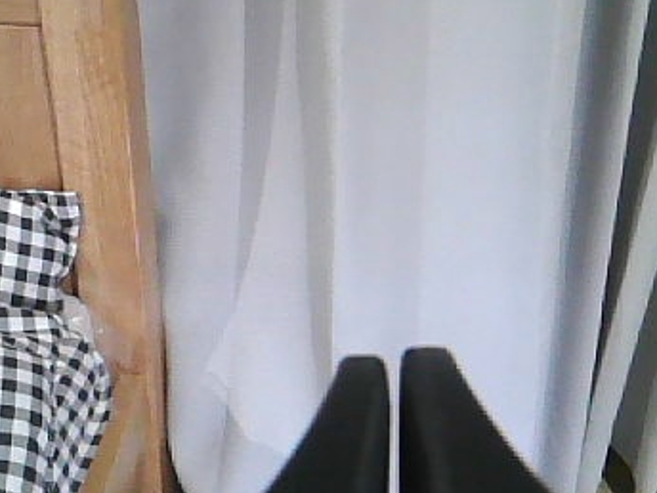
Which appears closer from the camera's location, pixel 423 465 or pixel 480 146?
pixel 423 465

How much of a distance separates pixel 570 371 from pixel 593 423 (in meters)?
0.097

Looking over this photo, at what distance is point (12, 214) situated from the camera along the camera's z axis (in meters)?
0.810

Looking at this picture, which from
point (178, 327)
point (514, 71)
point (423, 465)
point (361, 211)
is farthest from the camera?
point (178, 327)

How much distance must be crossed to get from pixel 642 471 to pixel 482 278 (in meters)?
0.502

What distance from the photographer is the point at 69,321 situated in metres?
0.842

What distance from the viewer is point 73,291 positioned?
0.877 m

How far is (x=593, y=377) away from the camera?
1.190m

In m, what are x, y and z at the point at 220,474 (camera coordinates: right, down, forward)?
(-0.124, 0.266, 1.143)

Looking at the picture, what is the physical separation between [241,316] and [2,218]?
311 millimetres

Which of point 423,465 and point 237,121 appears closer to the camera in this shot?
point 423,465

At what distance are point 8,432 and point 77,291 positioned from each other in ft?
0.695

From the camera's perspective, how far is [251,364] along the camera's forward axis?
1.071 metres

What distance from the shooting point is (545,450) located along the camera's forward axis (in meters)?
1.241

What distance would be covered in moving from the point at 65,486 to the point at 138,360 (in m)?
0.190

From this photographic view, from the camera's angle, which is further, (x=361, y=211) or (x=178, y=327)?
(x=178, y=327)

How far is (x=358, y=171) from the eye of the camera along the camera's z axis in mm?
901

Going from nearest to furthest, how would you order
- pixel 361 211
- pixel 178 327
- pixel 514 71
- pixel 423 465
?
1. pixel 423 465
2. pixel 514 71
3. pixel 361 211
4. pixel 178 327

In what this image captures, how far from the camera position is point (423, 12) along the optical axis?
0.827 meters

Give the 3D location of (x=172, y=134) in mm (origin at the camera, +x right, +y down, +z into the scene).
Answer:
(-153, -110, 941)

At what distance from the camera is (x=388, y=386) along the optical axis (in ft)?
0.352

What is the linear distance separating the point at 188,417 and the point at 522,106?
521mm

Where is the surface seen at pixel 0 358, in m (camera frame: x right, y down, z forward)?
(-0.245, 0.083, 0.741)
